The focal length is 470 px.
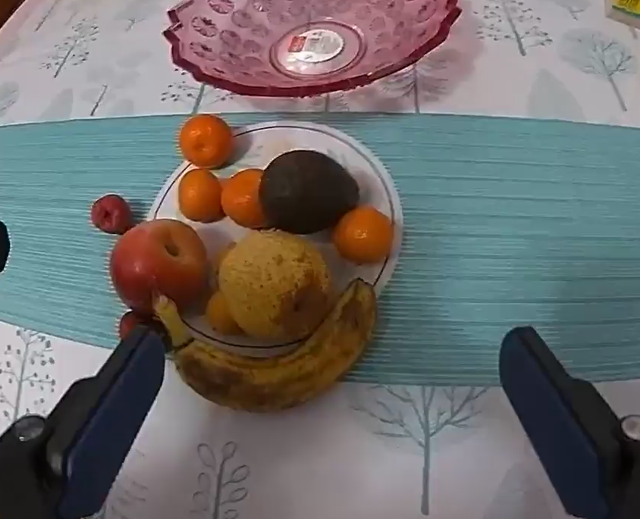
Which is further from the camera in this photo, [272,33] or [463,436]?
[272,33]

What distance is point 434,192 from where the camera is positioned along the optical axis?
34.5 cm

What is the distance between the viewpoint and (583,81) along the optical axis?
37.6 cm

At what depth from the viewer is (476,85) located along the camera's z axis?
38.7 cm

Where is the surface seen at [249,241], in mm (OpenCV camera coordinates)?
(-41, -10, 271)

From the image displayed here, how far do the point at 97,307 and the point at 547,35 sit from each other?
506 mm

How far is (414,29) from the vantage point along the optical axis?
38.4 cm

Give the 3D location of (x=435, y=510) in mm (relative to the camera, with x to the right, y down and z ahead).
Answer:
(69, 157, 250)

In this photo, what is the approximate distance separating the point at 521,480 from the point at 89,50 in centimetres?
63.0

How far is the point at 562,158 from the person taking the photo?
1.125ft

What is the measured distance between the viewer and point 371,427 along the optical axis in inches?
10.98

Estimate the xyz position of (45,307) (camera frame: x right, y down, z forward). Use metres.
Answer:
(-0.230, 0.047, 0.341)

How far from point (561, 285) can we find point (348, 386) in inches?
6.50

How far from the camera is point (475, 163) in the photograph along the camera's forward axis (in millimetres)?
351

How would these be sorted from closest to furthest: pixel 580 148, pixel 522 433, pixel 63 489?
pixel 63 489, pixel 522 433, pixel 580 148

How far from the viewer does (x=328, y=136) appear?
1.249ft

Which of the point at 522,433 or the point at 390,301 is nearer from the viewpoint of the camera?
the point at 522,433

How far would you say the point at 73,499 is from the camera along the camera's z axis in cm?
6.9

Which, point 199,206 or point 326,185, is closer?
point 326,185

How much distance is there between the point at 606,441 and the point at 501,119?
351 millimetres

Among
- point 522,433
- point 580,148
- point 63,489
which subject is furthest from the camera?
point 580,148

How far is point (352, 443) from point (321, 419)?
0.025m

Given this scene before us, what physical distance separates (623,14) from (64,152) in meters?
0.645
